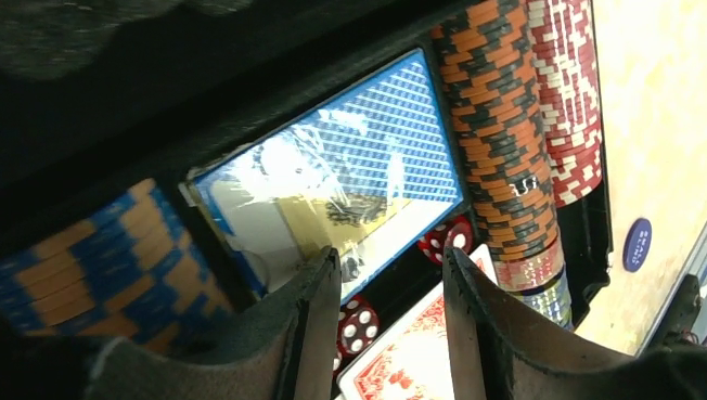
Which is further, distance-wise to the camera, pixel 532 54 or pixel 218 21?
pixel 532 54

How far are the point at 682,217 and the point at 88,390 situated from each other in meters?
0.544

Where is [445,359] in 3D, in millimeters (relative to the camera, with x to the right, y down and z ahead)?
(40, 69, 202)

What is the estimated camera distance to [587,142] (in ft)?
0.676

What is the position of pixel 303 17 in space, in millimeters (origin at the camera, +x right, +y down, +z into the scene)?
(-12, -45, 117)

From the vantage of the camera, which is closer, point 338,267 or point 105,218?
point 105,218

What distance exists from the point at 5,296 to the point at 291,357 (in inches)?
2.40

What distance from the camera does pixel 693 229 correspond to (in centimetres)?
47.6

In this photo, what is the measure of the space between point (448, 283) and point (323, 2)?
0.081 meters

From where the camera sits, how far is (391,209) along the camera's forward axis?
0.548 feet

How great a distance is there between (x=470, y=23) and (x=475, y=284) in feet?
0.306

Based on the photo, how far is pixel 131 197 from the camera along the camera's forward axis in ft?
0.331

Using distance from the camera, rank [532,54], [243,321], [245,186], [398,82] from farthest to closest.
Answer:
[532,54] → [398,82] → [245,186] → [243,321]

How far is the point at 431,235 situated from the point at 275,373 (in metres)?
0.130

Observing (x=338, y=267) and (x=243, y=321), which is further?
(x=338, y=267)

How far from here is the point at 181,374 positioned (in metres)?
0.043

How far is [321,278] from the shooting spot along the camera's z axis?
0.380 feet

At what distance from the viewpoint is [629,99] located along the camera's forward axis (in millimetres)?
325

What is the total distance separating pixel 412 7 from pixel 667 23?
31.1 centimetres

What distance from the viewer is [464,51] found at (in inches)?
6.32

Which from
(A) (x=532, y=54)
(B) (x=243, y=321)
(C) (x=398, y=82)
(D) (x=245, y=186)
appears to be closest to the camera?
(B) (x=243, y=321)

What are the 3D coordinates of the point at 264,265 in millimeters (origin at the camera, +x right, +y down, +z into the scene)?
(-26, 19, 140)

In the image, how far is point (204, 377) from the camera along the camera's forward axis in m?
0.046
